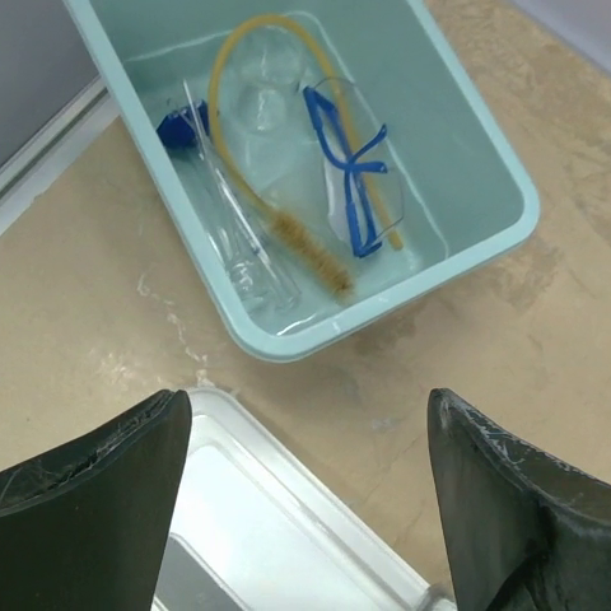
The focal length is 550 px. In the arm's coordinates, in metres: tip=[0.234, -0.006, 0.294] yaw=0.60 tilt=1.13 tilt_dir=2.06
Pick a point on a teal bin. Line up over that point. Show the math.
Teal bin: pixel (153, 38)
Where the gripper would land: (239, 446)
Offset right in the picture ≈ -0.085 m
Offset up in the picture ≈ 0.298 m
Picture right, in the arm's axes = (cos(yaw), sin(yaw)) = (cos(0.60), sin(0.60)) = (0.825, 0.565)
Picture up, in the arm's axes = (-sin(yaw), cos(yaw)) = (-0.565, 0.825)
Move = offset right × picture right + offset up × picture up = -0.085 × (0.825, 0.565) + 0.298 × (-0.565, 0.825) = (-0.238, 0.198) m
New position = tip + move = (0.234, -0.006) + (-0.238, 0.198) = (-0.004, 0.192) m
Distance to move = √((-0.238)² + 0.198²) = 0.310 m
Lined up before the move (within 0.02 m)? 0.310 ≥ 0.02, so no
